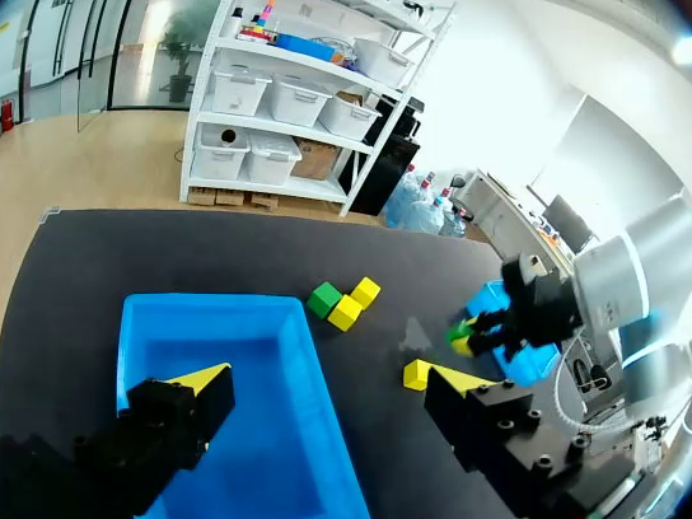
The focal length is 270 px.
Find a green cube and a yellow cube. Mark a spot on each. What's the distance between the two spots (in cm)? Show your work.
Green cube: at (326, 297), depth ≈ 33.9 cm
Yellow cube: at (346, 311), depth ≈ 33.5 cm
Gap in the image plane ≈ 3.1 cm
Depth gap = 33.9 − 33.5 = 0.4 cm
Straight-line distance = √(gap in the image plane² + depth gap²) = √(3.1² + 0.4²) = 3.1 cm
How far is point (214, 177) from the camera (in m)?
1.392
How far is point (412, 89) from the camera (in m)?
1.240
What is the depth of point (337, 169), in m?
1.918
